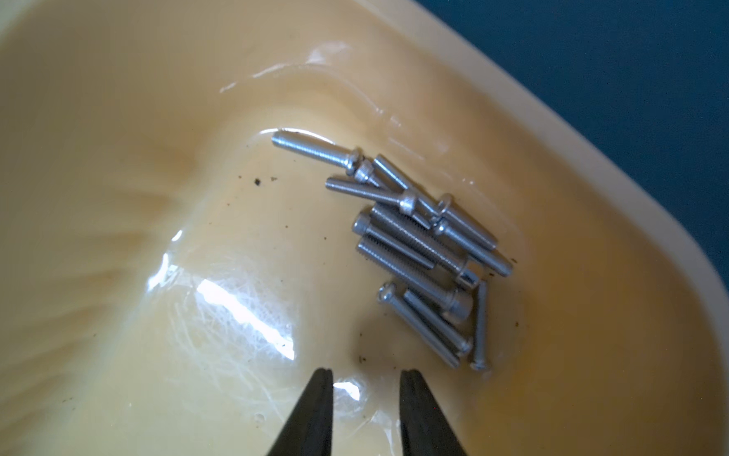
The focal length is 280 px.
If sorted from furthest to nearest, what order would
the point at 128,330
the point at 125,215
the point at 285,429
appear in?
1. the point at 128,330
2. the point at 125,215
3. the point at 285,429

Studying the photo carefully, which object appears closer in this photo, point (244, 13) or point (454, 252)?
point (244, 13)

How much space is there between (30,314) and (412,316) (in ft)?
0.41

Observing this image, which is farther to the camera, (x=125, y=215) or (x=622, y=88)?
(x=622, y=88)

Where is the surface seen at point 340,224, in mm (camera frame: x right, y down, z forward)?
(-10, -1, 113)

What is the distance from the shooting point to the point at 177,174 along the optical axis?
9.3 centimetres

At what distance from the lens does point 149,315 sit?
0.358ft

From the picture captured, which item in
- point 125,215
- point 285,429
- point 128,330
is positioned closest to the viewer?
point 285,429

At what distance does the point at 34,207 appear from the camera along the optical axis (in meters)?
0.07

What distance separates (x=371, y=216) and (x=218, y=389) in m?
0.09

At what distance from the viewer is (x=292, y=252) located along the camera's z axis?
11.2 centimetres

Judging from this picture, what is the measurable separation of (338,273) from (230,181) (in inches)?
2.16

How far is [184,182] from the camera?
0.10m

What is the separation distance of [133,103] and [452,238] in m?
0.11

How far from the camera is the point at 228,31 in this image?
70 mm

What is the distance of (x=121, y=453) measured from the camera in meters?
0.11

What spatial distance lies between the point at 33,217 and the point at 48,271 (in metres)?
0.02

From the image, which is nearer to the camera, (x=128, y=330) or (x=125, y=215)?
(x=125, y=215)

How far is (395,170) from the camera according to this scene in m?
0.11

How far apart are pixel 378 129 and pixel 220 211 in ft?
0.23

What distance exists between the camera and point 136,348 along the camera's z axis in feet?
0.36

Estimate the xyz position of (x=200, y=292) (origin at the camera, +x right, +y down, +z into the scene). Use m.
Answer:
(-0.067, 0.025, 0.110)

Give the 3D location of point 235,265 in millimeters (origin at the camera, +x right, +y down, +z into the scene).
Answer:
(-53, 14, 111)
